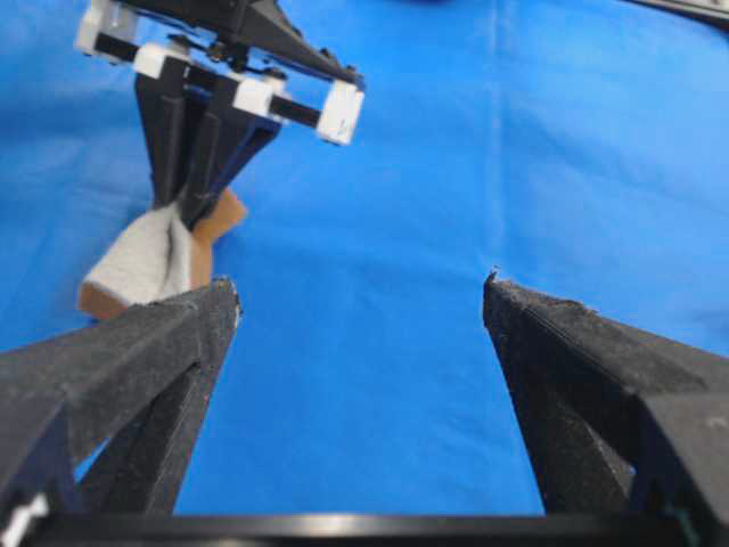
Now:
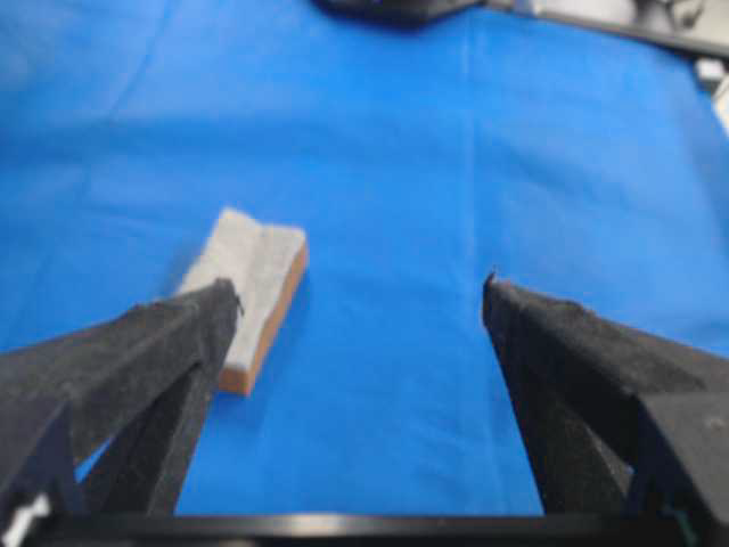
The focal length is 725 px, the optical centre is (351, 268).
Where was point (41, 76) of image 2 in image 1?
[41, 45]
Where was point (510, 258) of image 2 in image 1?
[538, 247]
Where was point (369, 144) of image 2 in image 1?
[388, 121]
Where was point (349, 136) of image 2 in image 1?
[366, 112]
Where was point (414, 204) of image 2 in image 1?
[435, 187]
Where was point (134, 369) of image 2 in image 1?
on the gripper
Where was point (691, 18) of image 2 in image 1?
out of view
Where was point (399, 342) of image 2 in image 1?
[416, 338]
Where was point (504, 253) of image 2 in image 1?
[531, 242]
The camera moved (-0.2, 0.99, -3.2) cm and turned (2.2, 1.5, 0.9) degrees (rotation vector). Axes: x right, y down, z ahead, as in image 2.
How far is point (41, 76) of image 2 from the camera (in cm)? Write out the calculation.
Same point in image 1: (41, 45)
Lens distortion: small
Corrected for the turn = (41, 45) rotated by (-2.2, -1.5, -0.9) degrees = (19, 78)
Shift in x = 19 − 41 = -22 px
Pixels from centre = 19 − 351 = -332 px
Depth = (focal length × move right − pixels from centre × move ahead) ÷ shift = (725 × (-0.2) − (-332) × (-3.2)) ÷ (-22) = (-145 − 1062.4) ÷ (-22) = -1207.4 ÷ (-22) = 54.9 cm
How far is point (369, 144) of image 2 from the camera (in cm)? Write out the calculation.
Same point in image 1: (388, 121)
Lens distortion: small
Corrected for the turn = (388, 121) rotated by (-2.2, -1.5, -0.9) degrees = (367, 149)
Shift in y = 149 − 144 = 5 px, too small to triangulate
Depth ≈ 55.3 cm
